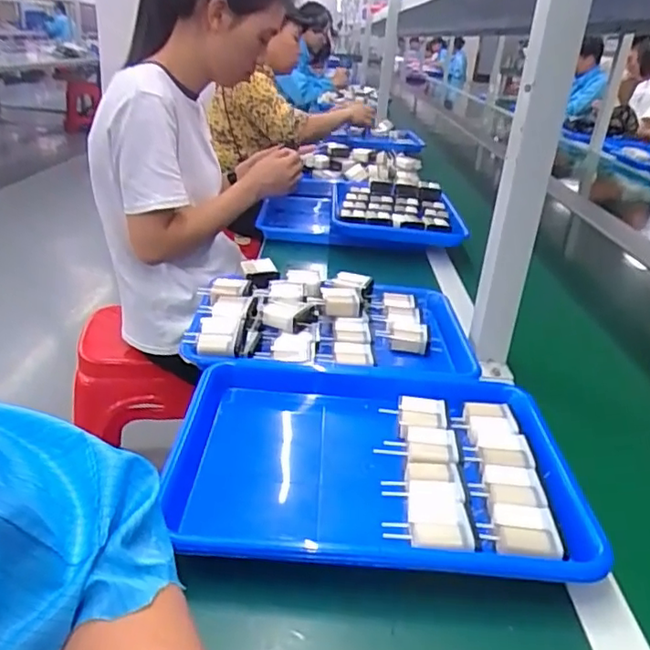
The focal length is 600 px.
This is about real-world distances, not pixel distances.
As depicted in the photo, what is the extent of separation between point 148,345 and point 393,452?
75.2cm

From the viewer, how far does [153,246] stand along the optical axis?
1058 mm

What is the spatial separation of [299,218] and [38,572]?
1.075 metres

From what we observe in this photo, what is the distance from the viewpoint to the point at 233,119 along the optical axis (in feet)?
6.308

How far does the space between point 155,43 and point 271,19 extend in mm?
323

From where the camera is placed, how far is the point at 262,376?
0.617m

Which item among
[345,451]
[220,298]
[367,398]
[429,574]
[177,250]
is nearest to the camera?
[429,574]

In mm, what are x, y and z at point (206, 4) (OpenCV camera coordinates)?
(-209, -567, 1054)

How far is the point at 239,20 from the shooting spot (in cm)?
103.9

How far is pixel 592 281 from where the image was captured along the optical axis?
80.98 inches

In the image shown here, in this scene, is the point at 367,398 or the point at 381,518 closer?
the point at 381,518

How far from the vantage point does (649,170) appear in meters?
2.256

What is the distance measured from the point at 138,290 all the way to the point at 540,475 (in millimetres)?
842

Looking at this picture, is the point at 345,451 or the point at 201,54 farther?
the point at 201,54

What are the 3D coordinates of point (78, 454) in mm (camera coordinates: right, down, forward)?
(-136, 71, 329)

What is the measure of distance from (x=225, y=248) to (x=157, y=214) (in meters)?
0.191

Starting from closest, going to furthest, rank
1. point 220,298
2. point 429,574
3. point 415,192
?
point 429,574 < point 220,298 < point 415,192

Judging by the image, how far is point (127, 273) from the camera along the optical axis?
3.666ft

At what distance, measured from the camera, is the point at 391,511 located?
464 mm

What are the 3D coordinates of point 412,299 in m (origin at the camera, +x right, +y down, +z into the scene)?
(0.120, -0.035, 0.820)

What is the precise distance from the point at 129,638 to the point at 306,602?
16.6 centimetres

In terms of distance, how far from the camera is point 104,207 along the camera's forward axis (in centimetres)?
111.0

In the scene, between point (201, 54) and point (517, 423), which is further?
point (201, 54)
